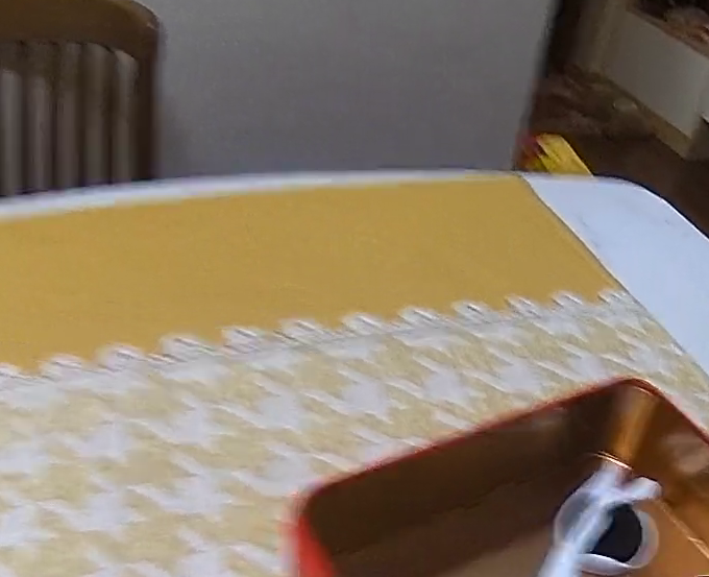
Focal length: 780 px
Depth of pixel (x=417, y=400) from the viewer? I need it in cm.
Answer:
approximately 41.0 centimeters
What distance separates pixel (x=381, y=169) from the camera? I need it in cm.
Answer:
approximately 140.9 centimeters
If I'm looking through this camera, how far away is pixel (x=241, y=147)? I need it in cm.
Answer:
approximately 130.4 centimeters
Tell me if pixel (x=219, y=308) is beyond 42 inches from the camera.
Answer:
no
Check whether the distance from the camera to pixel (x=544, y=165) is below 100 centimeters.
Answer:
no
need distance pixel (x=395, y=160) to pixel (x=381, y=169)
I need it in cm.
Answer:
approximately 3.1 centimeters
